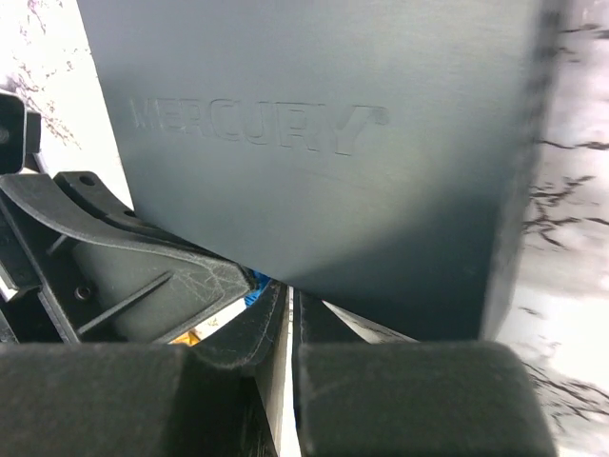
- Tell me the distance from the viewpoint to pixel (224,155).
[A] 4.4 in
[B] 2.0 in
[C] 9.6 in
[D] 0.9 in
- A
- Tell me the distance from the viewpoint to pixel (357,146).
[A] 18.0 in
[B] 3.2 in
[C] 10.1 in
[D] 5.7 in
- B
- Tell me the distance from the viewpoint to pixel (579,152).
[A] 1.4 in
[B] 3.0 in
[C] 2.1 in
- B
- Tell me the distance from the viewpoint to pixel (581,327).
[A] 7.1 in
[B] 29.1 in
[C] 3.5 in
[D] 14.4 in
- C
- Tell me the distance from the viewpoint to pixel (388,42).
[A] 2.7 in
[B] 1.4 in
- A
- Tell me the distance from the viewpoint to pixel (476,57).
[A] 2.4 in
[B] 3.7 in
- A
